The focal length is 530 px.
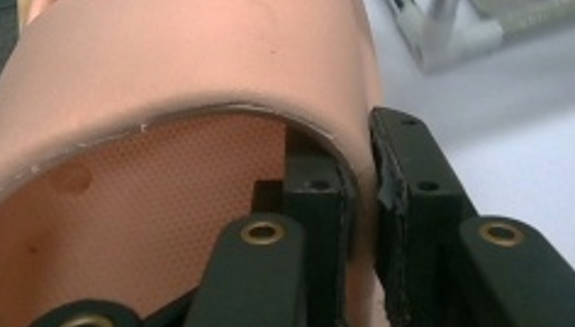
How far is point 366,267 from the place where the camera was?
100mm

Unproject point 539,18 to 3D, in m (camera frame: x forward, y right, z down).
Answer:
(0.215, 0.106, -0.061)

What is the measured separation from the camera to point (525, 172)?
19.1 centimetres

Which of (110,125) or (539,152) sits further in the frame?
(539,152)

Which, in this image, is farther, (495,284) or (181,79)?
(181,79)

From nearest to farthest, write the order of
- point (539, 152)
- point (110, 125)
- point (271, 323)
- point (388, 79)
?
point (271, 323), point (110, 125), point (539, 152), point (388, 79)

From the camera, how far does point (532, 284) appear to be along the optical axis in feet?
0.210

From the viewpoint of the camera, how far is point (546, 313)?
0.193ft

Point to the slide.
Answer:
[203,25]

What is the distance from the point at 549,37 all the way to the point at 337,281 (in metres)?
0.182

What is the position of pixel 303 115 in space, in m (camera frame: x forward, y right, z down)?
(0.094, 0.003, -0.008)

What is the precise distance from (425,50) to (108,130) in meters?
0.147

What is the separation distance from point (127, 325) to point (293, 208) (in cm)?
3.1

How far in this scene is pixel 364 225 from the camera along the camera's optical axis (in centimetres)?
9.9

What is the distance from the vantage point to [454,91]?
20.9cm

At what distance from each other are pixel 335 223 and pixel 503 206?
0.123 metres

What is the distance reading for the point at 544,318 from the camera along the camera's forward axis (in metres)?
0.058

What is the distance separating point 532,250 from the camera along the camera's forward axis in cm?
7.1
